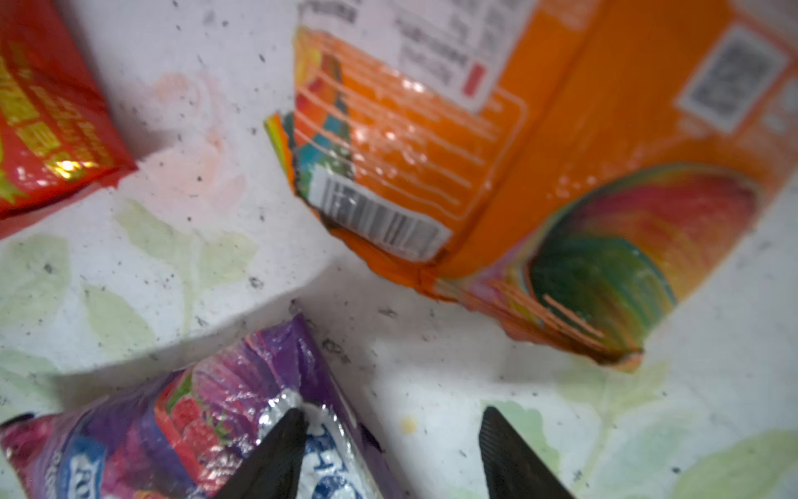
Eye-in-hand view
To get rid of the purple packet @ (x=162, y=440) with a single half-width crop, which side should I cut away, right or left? Left.
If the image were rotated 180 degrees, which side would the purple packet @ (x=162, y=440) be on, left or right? Right.
